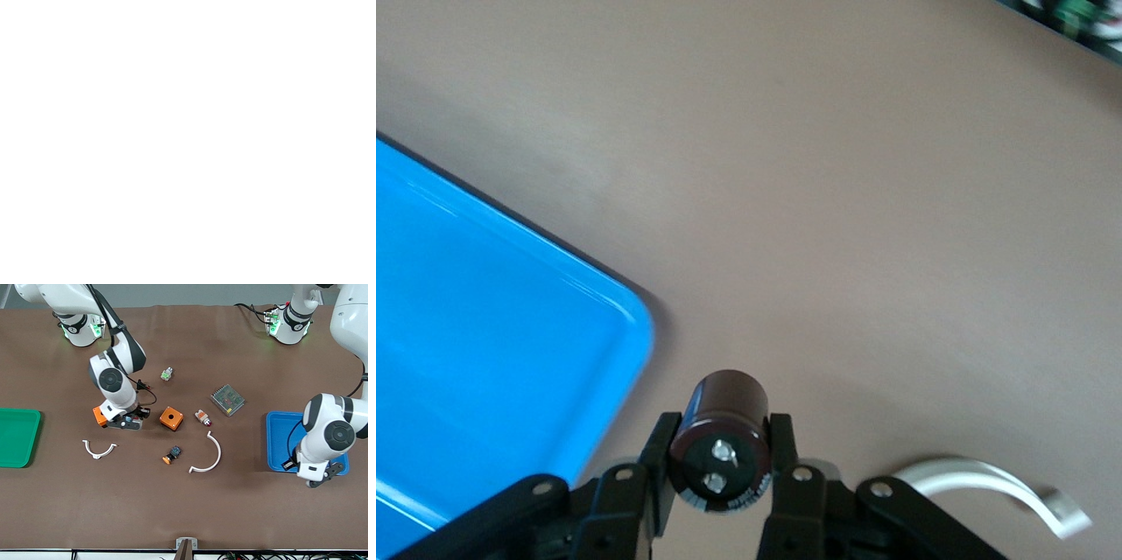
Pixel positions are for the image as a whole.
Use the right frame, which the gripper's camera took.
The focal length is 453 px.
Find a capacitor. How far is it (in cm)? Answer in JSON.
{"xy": [722, 434], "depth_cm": 13.0}
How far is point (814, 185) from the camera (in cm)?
31.9
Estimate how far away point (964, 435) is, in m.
0.330
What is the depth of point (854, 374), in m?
0.328
